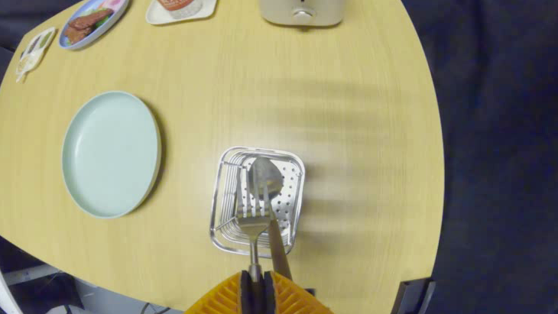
Find out if the wooden table seen at (x=346, y=141) is farther than 64 centimetres from the camera
Reply YES or NO.
Answer:
NO
Find out if the spot at (x=267, y=99) is farther than 20 centimetres from the camera
Reply YES or NO.
Answer:
YES
Find out if the patterned plate seen at (x=94, y=17) is farther than 20 centimetres from the camera
Reply YES or NO.
Answer:
YES
